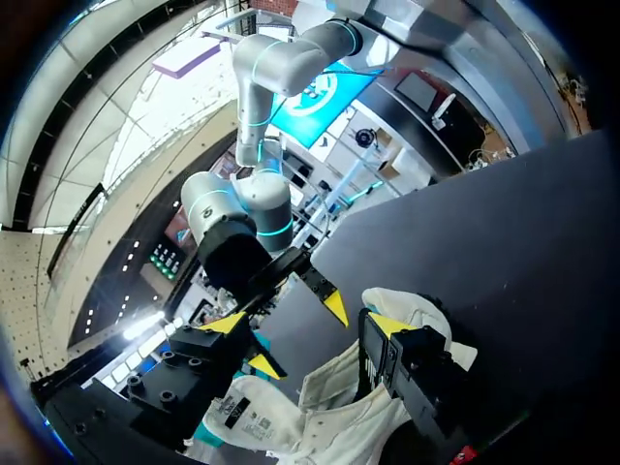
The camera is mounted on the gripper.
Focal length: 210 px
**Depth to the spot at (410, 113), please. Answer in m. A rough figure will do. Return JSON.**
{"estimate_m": 1.5}

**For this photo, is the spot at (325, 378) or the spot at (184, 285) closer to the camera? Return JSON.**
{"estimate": "spot at (325, 378)"}

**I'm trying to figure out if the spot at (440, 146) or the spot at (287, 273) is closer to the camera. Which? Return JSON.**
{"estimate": "spot at (287, 273)"}

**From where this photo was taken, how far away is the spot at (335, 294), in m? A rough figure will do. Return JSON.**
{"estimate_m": 0.2}

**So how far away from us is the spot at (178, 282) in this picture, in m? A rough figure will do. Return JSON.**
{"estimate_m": 5.4}

